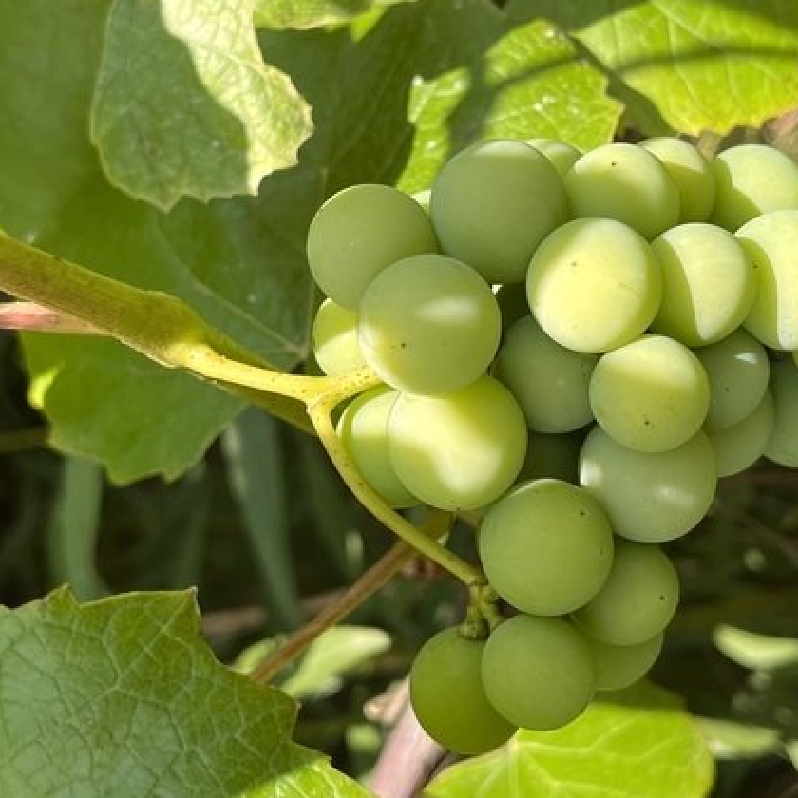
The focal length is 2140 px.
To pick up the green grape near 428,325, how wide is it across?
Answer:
1.4 centimetres
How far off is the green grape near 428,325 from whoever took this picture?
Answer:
21.6 centimetres
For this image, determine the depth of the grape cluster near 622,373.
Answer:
22.0 centimetres
